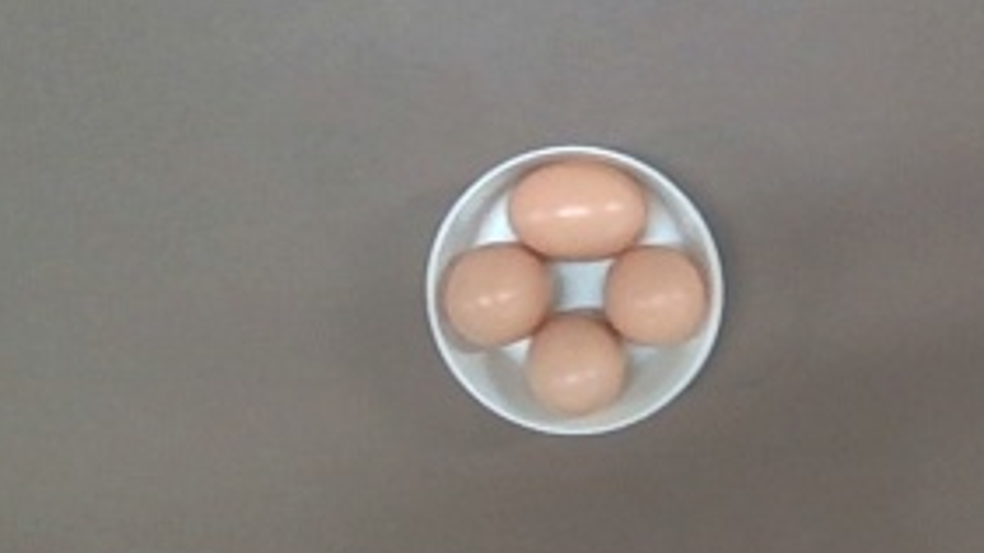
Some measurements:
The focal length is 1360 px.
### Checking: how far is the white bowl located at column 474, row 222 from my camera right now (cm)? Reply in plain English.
The white bowl located at column 474, row 222 has a depth from the camera of 56.5 centimeters.

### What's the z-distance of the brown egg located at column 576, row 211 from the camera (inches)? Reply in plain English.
The brown egg located at column 576, row 211 sits 21.4 inches from the camera.

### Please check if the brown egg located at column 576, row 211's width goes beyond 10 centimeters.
no

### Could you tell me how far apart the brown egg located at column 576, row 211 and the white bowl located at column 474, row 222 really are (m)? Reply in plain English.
The Euclidean distance from the brown egg located at column 576, row 211 to the white bowl located at column 474, row 222 measures 0.049 meters.

